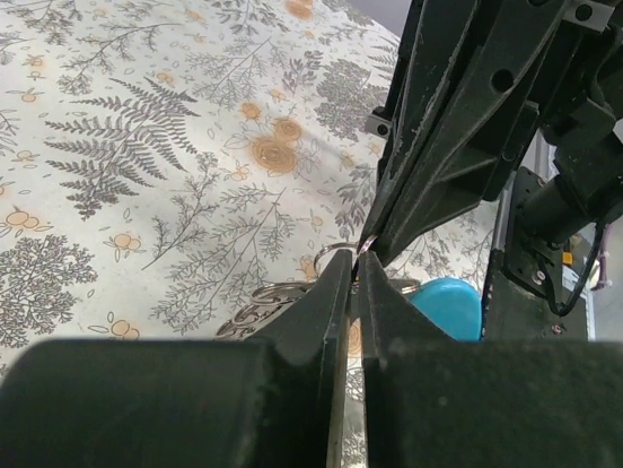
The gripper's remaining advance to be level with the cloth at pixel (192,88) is 10.2 inches.
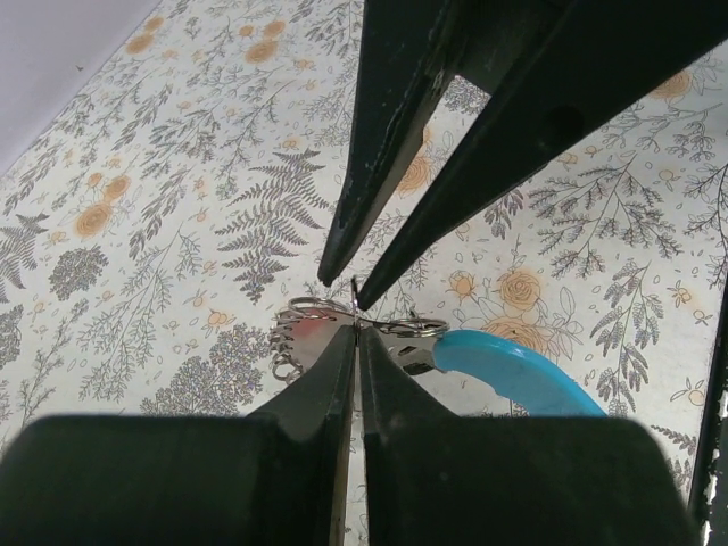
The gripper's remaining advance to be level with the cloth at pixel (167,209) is 9.4 inches.
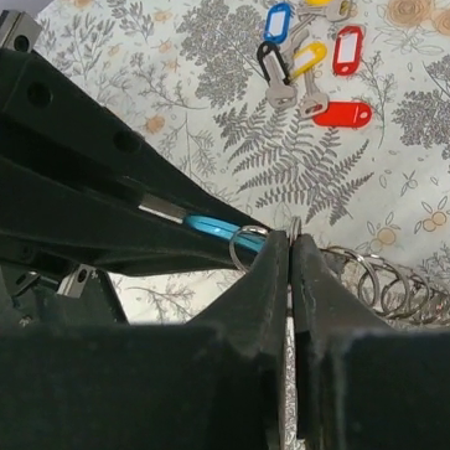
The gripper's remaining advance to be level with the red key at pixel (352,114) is 8.0 inches.
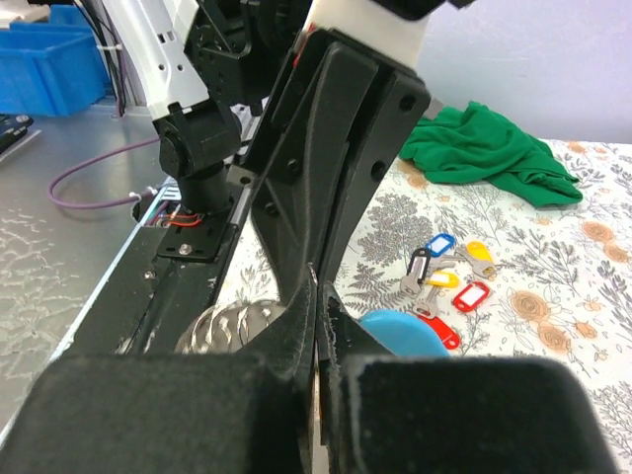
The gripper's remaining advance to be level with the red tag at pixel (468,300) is 5.3 inches.
